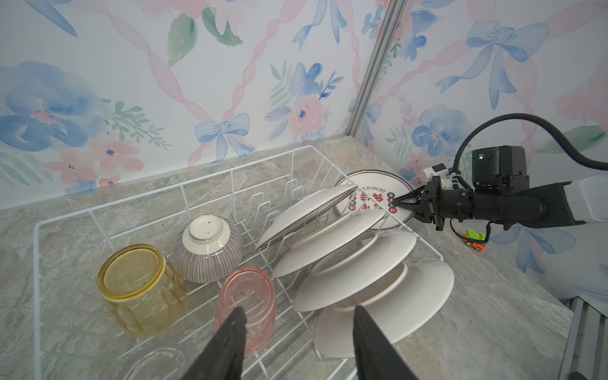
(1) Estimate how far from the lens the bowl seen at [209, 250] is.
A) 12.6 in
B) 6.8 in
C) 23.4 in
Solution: A) 12.6 in
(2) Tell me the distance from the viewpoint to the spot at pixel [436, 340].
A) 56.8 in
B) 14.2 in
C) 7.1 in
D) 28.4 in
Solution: B) 14.2 in
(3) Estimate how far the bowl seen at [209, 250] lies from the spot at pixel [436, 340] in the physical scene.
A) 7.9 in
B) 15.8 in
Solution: B) 15.8 in
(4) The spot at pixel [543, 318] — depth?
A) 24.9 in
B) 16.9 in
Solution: B) 16.9 in
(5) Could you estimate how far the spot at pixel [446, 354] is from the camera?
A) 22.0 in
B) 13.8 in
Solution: B) 13.8 in
